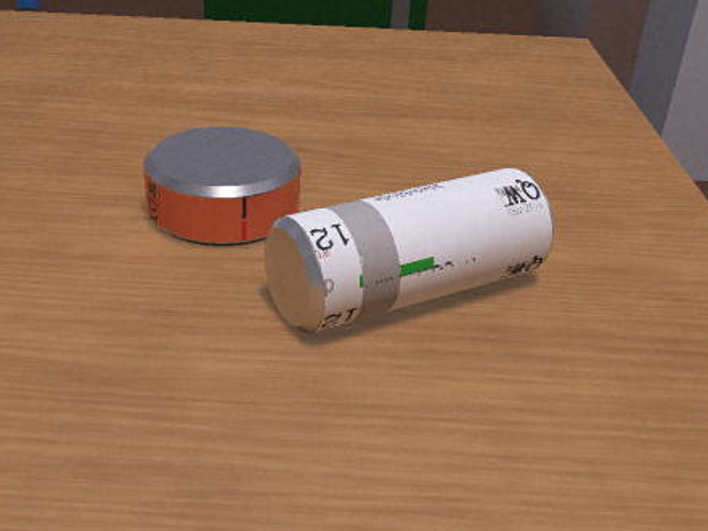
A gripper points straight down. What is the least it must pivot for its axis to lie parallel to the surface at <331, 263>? 38°
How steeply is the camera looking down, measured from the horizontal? 31°
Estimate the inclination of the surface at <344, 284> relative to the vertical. 16°
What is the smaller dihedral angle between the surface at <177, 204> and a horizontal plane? 90°
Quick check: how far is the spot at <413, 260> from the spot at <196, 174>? 0.13 m
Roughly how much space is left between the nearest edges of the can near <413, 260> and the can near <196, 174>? 0.04 m
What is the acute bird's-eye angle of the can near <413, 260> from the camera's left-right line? 31°
